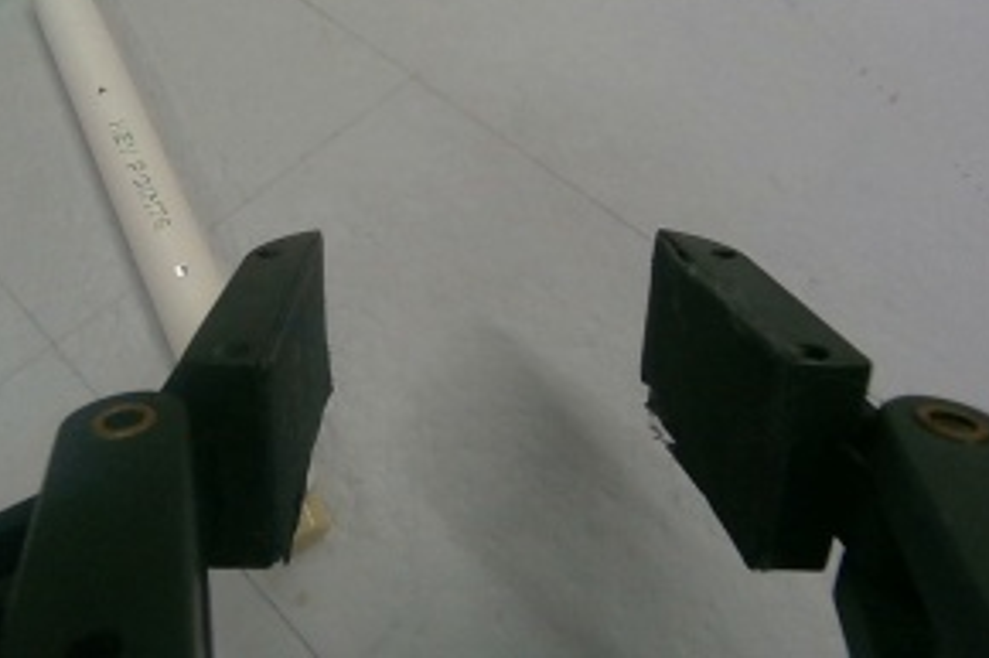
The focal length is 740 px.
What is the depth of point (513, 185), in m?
0.15
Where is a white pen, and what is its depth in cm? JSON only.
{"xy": [117, 148], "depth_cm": 14.0}
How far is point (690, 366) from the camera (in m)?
0.09
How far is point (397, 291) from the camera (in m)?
0.14
